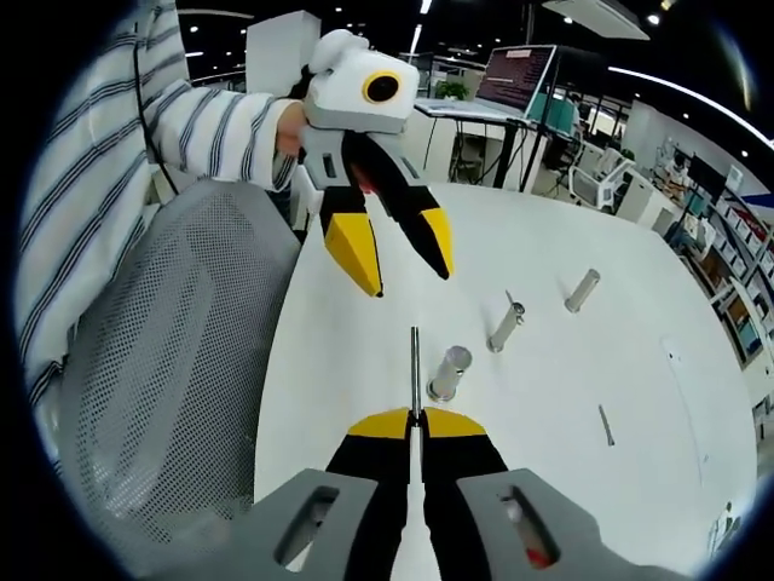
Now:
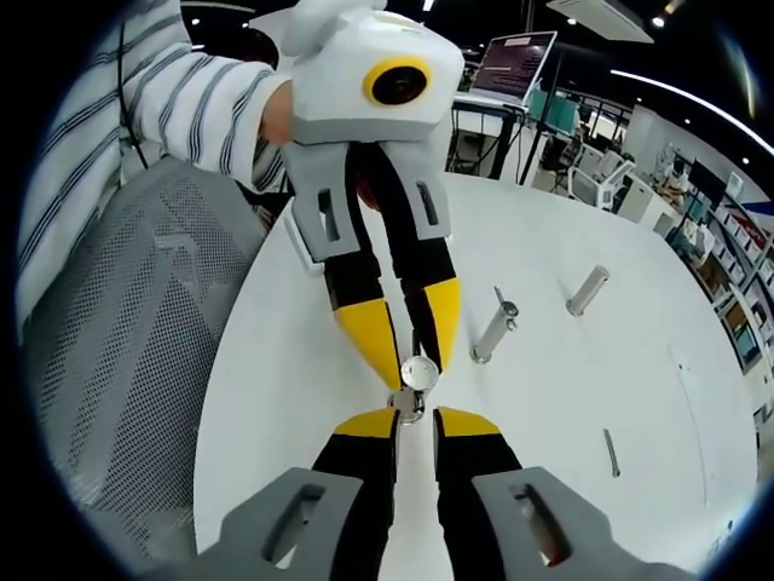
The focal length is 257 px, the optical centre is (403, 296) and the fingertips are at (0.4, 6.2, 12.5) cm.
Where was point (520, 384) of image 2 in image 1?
[528, 370]
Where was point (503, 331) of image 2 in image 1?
[513, 325]
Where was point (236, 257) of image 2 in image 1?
[277, 267]
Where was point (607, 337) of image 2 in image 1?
[601, 329]
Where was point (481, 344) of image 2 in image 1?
[496, 336]
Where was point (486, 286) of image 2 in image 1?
[498, 288]
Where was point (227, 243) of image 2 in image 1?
[268, 253]
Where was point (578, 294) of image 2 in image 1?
[575, 294]
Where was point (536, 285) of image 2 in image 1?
[538, 285]
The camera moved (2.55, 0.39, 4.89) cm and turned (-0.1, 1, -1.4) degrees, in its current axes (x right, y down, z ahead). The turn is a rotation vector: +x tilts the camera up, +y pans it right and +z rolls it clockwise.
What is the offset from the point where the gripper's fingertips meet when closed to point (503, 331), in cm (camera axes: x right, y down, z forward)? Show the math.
Same point in image 1: (513, 325)
Lens distortion: small
With the camera's turn undone = (513, 325) rotated by (0.1, -1, 1.4) degrees = (507, 327)
Shift in x = 507 - 503 = 4 px, too small to triangulate
Estimated depth: about 17.0 cm
Right of the camera: about 7.0 cm
Down from the camera: about 2.4 cm
From the fingertips = (right, down, depth) - fingertips = (7.0, 2.4, 17.0) - (0.4, 6.2, 12.5) = (6.6, -3.8, 4.5) cm
Would closing now pinch that exact spot? no
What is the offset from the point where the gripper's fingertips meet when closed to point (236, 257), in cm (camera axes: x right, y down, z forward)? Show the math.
Same point in image 1: (277, 267)
Lens distortion: too large to triangulate
Estimated depth: about 25.1 cm
Right of the camera: about -19.5 cm
Down from the camera: about -4.6 cm
From the fingertips = (right, down, depth) - fingertips = (-19.5, -4.6, 25.1) - (0.4, 6.2, 12.5) = (-19.9, -10.8, 12.6) cm
Would closing now pinch that exact spot? no
